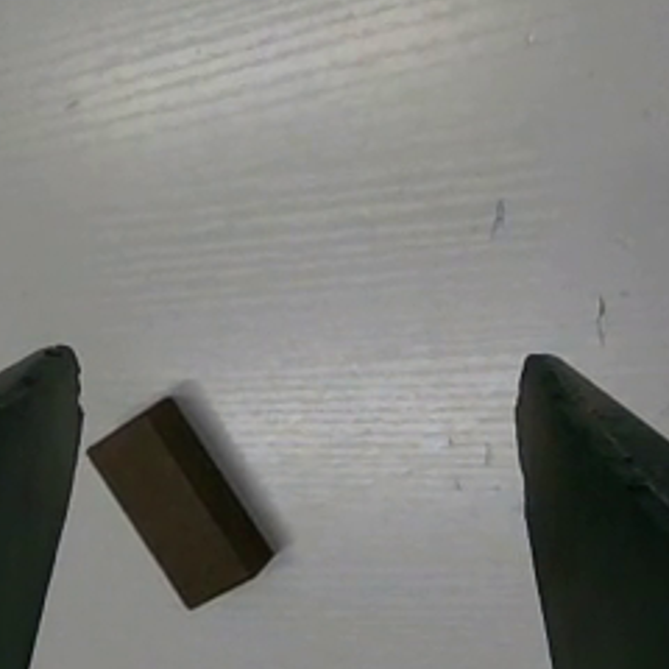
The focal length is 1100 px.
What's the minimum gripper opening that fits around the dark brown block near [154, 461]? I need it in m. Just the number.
0.031
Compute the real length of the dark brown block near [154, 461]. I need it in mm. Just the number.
59
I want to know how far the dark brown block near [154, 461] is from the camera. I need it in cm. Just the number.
33.0
